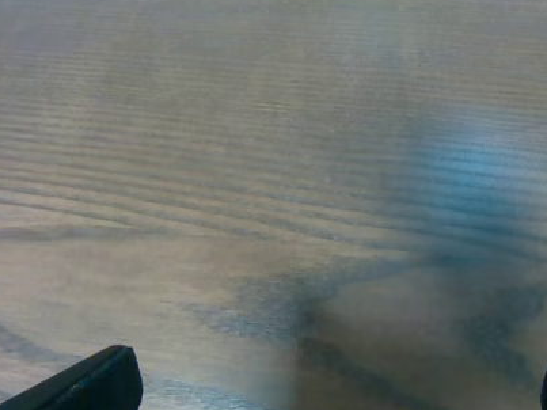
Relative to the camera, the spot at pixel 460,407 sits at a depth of 7 in.
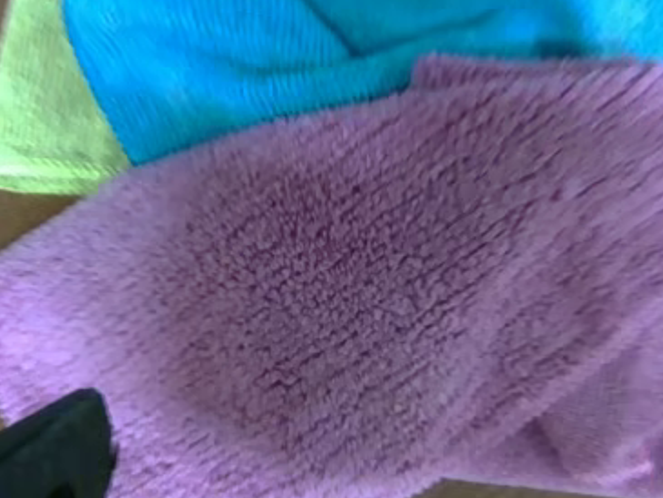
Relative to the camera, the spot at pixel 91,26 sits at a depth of 5 in.
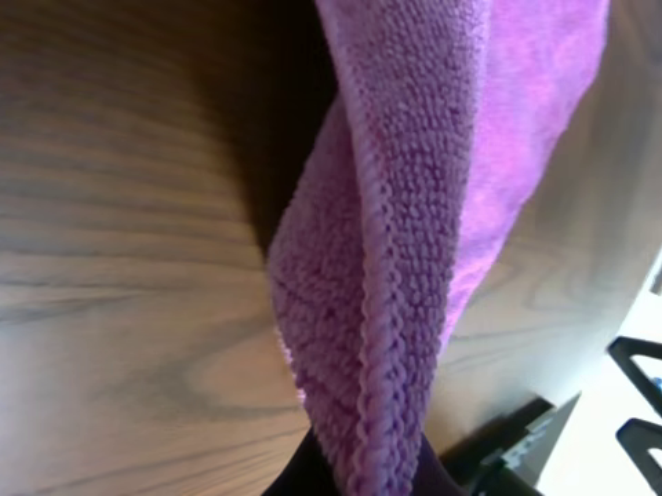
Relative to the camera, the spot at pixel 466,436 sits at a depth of 18 in.
